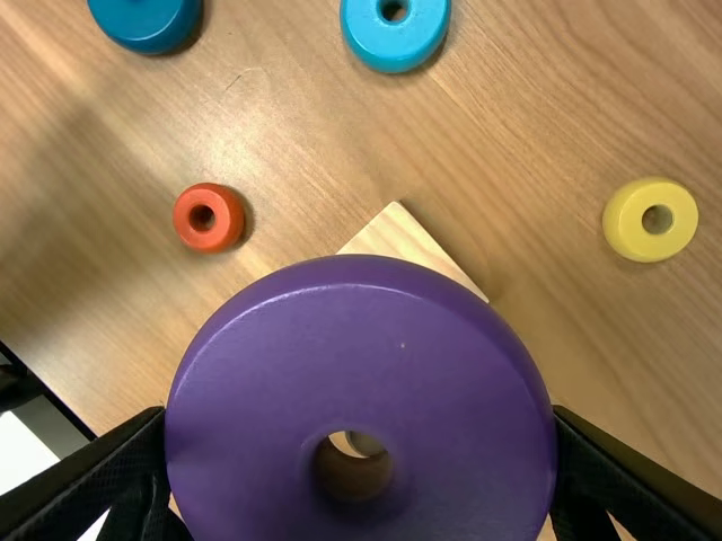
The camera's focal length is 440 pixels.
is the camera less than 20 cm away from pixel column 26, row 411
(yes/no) no
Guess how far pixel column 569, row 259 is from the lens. 27.0 cm
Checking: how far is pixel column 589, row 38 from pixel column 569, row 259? 12.9 cm
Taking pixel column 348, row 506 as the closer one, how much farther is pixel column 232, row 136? 19.6 cm
